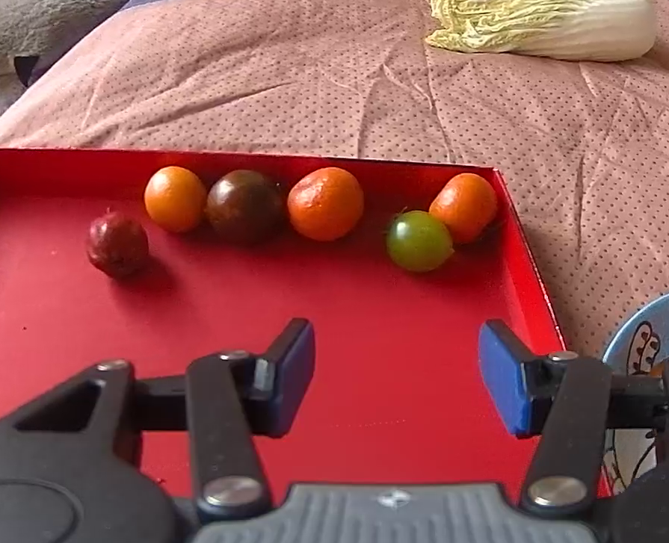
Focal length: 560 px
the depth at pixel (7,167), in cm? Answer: 29.5 cm
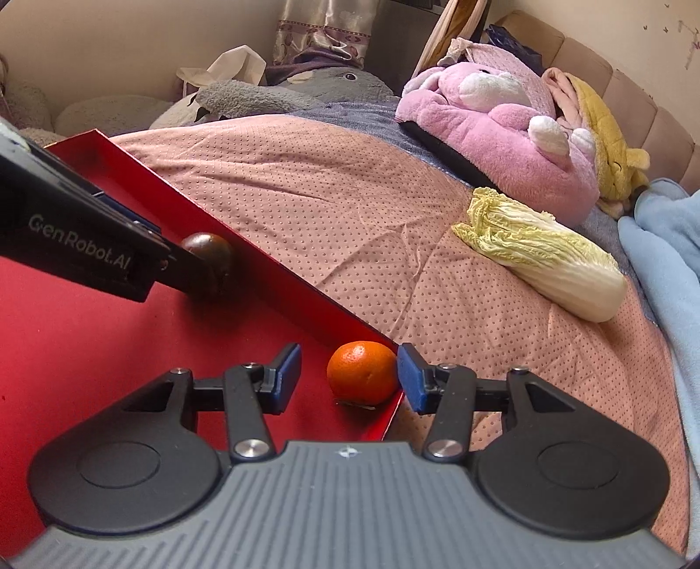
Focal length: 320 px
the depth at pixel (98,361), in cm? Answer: 13.0 cm
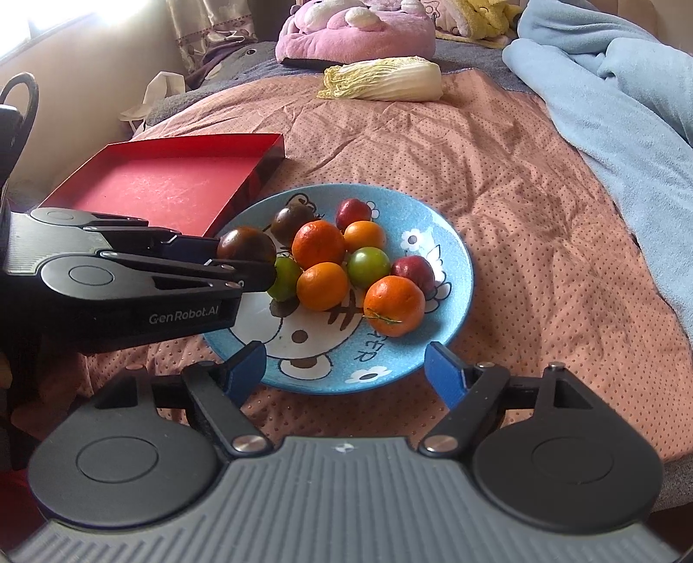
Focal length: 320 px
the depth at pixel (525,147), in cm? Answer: 37.0 cm
